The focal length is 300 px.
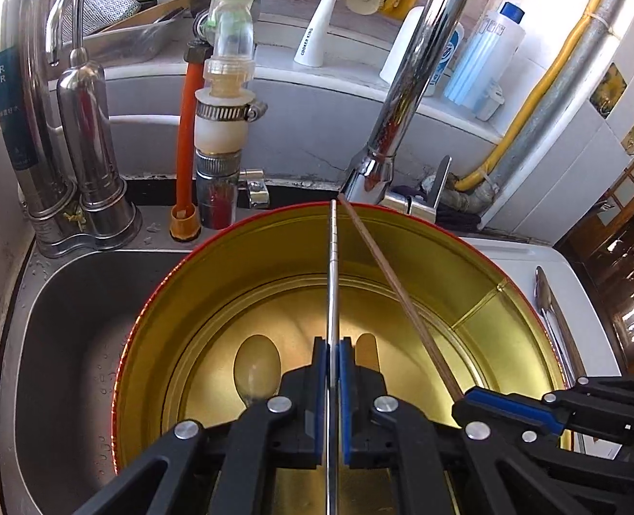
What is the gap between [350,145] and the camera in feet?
1.227

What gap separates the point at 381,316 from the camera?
0.229m

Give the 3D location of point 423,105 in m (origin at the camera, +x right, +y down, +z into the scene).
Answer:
(0.139, -0.206, 0.342)

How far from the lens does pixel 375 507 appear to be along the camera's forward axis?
0.142m

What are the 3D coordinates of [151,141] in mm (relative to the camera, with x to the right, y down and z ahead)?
(-209, -148, 313)

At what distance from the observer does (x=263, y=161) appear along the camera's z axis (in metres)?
0.374

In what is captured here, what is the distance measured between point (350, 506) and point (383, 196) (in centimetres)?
27.4

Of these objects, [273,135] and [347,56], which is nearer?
[273,135]

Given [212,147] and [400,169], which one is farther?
[400,169]

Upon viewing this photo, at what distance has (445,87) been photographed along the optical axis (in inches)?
14.34

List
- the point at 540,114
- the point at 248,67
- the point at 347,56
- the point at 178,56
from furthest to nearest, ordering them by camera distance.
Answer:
1. the point at 347,56
2. the point at 540,114
3. the point at 178,56
4. the point at 248,67

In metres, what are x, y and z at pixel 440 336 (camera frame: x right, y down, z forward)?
(0.109, 0.070, 0.240)

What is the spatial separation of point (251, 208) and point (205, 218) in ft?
0.092

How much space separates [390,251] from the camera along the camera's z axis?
22.4 cm

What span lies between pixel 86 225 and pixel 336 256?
27.1 cm

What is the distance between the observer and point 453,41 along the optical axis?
0.297m

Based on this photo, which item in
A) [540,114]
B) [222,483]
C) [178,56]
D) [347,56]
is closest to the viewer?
[222,483]

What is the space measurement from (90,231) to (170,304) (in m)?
0.207

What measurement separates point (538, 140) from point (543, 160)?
1.35 inches

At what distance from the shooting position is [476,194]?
433 mm

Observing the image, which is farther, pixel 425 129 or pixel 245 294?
pixel 425 129

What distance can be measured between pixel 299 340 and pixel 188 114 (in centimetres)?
20.1

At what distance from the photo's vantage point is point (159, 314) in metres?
0.128
